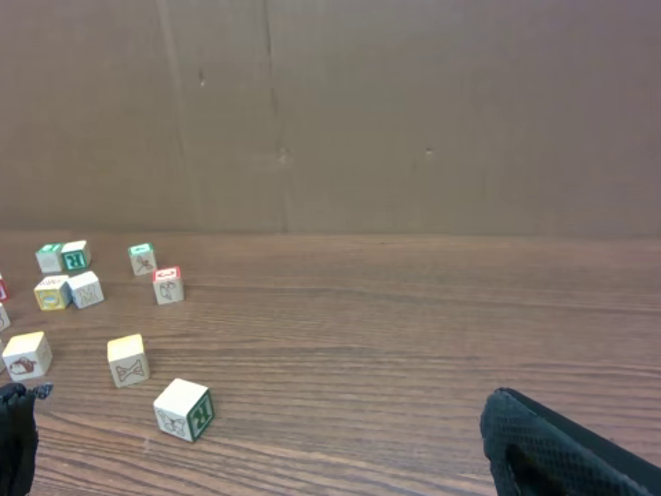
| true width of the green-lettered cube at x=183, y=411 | 4.6 cm |
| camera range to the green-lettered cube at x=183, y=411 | 31.4 cm |
